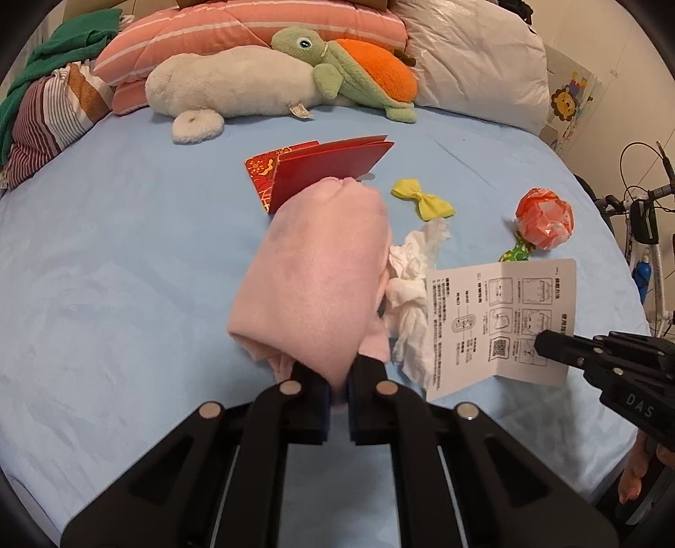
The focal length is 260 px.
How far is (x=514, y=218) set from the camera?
0.275 meters

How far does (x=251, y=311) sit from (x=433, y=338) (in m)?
0.107

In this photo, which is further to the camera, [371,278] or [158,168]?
[158,168]

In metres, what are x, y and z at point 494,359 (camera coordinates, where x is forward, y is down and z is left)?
(0.164, 0.066, -0.118)

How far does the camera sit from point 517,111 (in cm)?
40.6

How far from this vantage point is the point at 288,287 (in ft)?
0.321

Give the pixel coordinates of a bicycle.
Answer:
[646, 236]

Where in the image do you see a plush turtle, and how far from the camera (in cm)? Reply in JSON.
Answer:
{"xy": [359, 68], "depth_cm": 28.3}

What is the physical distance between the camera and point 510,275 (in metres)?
0.154

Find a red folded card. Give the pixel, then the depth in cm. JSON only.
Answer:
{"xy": [329, 169], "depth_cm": 17.6}

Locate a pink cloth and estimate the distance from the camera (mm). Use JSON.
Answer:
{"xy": [317, 274], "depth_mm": 100}

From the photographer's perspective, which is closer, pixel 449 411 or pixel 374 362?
pixel 449 411

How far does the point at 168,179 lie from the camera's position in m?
0.228

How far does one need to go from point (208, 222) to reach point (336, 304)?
16.8 cm

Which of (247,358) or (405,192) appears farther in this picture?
(405,192)

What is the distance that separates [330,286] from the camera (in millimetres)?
99

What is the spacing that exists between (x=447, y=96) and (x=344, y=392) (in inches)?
19.98

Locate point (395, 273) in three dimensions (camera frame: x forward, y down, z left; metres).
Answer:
(0.152, 0.000, -0.034)

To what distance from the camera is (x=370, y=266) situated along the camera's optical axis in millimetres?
115

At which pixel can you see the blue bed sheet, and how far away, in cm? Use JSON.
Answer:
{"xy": [127, 253], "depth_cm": 17.9}

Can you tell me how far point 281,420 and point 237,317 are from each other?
54 millimetres

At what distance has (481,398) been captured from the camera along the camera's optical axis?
161mm
